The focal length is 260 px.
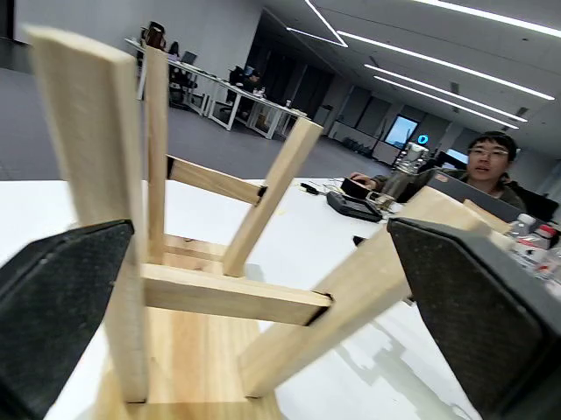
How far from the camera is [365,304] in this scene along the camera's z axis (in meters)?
0.146

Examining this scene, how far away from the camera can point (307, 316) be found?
16.8 cm

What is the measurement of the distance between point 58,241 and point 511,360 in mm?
101

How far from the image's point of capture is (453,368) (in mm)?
69

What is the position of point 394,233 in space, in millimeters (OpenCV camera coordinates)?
(43, 5, 96)

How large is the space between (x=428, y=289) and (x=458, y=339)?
15mm

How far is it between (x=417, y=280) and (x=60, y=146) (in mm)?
121

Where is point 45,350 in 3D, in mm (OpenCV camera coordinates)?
(-53, 30, 61)

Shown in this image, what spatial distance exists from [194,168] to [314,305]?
186 mm

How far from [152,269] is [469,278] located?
0.131 metres

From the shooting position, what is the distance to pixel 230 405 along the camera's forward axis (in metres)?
0.207

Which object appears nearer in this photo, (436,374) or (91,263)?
(91,263)

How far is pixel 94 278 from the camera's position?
77 millimetres

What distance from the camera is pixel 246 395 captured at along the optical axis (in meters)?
0.217

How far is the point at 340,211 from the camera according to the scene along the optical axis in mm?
804

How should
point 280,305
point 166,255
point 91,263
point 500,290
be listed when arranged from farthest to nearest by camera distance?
point 166,255, point 280,305, point 91,263, point 500,290

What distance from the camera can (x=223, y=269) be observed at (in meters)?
0.347

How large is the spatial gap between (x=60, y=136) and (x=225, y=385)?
21.3 cm

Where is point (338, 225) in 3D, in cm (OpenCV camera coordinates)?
(16.8, 1.6, 71.5)

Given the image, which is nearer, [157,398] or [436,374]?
[157,398]

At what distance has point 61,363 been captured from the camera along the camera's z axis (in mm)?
66

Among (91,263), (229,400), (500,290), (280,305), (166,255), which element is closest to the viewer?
(500,290)

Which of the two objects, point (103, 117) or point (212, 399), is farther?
point (212, 399)
